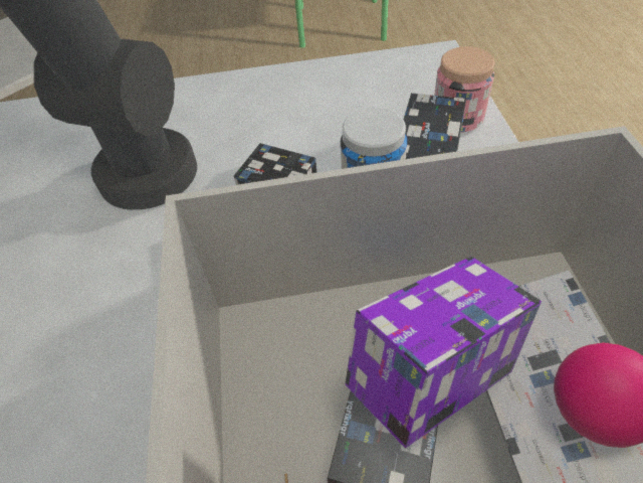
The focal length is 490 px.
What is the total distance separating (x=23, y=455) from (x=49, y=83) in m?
0.376

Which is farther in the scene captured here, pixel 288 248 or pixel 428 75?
pixel 428 75

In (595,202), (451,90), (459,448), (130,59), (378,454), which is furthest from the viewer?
(451,90)

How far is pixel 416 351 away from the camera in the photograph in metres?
0.301

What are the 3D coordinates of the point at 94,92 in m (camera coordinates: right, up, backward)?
(-0.239, 0.157, -0.522)

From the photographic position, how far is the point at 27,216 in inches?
25.58

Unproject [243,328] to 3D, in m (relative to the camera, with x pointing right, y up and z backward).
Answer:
(-0.082, -0.091, -0.520)

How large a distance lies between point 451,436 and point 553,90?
6.265 feet

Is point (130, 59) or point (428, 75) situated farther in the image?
point (428, 75)

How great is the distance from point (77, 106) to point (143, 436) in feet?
1.156

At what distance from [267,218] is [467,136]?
38.0 centimetres

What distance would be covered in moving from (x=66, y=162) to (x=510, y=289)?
2.086 ft

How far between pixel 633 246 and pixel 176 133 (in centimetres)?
55.8

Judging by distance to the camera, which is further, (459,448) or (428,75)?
(428,75)

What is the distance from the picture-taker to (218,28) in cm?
247.3

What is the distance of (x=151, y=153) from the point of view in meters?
0.619

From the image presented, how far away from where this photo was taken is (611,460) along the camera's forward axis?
0.339m

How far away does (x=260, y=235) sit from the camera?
1.505ft

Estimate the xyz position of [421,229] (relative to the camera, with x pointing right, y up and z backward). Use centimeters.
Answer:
(9.9, 1.1, -48.8)

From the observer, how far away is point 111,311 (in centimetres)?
54.7

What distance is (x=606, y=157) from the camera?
1.471 feet

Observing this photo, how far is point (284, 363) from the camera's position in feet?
1.612

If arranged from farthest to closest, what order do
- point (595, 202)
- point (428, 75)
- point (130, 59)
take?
point (428, 75)
point (130, 59)
point (595, 202)
